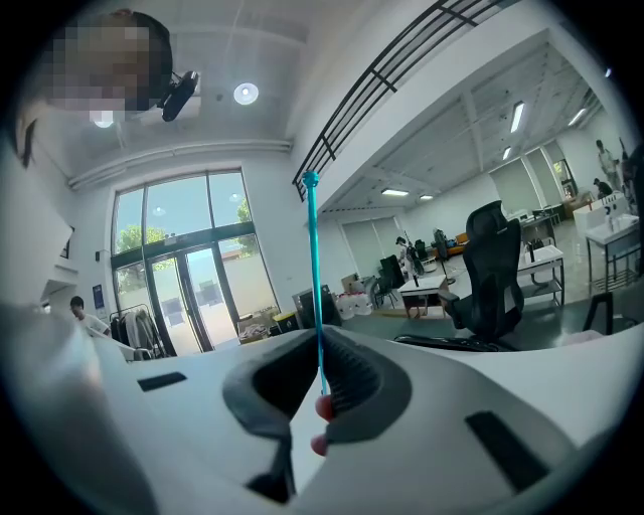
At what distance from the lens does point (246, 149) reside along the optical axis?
3.213 meters

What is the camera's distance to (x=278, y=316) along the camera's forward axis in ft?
9.201

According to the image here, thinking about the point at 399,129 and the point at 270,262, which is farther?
the point at 270,262

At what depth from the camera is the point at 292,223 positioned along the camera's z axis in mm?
3591

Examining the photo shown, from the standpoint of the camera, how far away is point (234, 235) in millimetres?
3118

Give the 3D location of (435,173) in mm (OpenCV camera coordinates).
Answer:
(3000, -2188, 3199)

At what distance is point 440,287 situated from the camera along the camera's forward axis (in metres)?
1.540

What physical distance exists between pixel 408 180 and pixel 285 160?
3.365 m

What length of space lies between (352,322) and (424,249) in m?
4.023

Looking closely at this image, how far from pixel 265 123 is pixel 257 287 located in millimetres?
3978

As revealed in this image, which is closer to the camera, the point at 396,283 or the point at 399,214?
the point at 396,283

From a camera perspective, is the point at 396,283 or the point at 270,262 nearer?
the point at 270,262

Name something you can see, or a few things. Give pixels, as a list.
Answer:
- thin shaft (315,281)

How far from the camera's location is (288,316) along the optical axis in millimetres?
2672

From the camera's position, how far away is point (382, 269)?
4.554 metres

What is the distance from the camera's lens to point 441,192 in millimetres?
4289

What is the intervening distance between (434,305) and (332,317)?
64.61 inches

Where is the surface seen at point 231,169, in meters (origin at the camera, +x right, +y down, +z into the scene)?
(-2.416, -2.313, 3.400)
